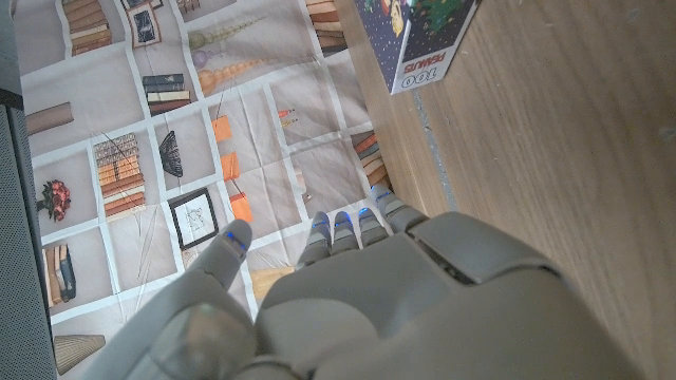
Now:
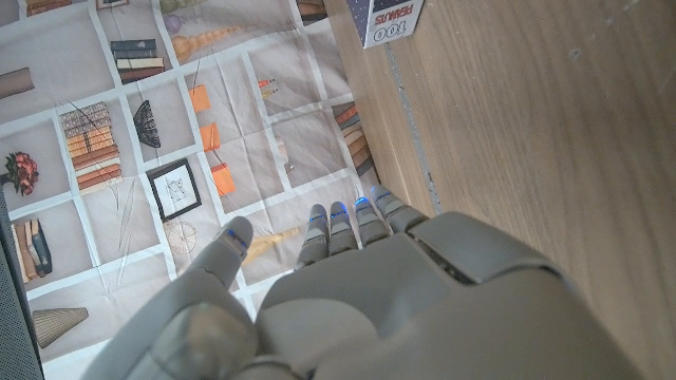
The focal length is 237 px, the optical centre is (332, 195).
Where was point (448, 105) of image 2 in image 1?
[484, 155]
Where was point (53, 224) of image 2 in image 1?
[79, 249]
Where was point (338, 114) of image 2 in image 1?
[357, 143]
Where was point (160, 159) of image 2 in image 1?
[182, 188]
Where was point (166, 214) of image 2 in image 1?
[185, 243]
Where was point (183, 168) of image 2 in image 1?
[203, 197]
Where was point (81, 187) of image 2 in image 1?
[107, 214]
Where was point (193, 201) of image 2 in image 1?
[212, 230]
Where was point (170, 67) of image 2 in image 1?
[195, 99]
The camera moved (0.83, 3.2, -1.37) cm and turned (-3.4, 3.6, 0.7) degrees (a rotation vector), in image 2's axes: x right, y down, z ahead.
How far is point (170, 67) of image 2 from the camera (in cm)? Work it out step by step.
Match in image 1: (195, 99)
Lens distortion: small, but non-square pixels can throw off triangulation
Estimated depth ≈ 55.5 cm
